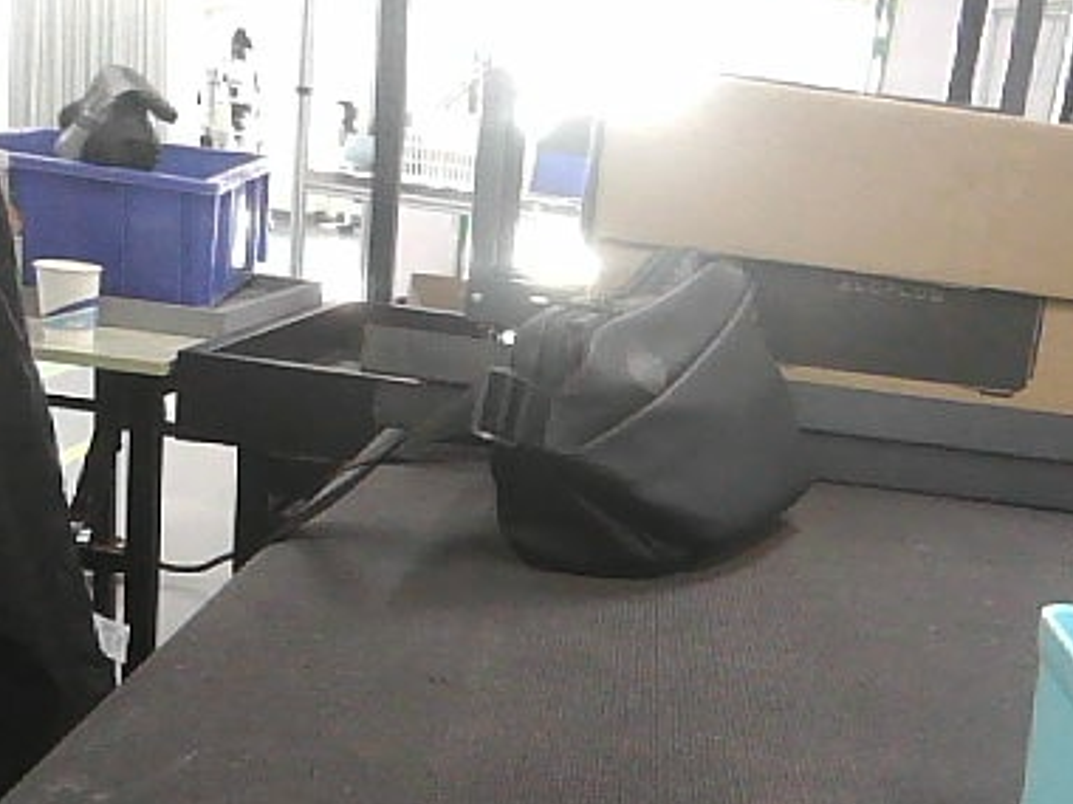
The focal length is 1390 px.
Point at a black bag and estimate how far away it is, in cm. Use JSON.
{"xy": [639, 427], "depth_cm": 85.1}
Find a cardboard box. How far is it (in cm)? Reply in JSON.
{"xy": [890, 221], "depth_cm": 124.8}
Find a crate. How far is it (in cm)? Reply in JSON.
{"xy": [139, 210], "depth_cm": 188.3}
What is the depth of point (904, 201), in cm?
124.7
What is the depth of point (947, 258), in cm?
125.3
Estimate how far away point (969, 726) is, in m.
0.644
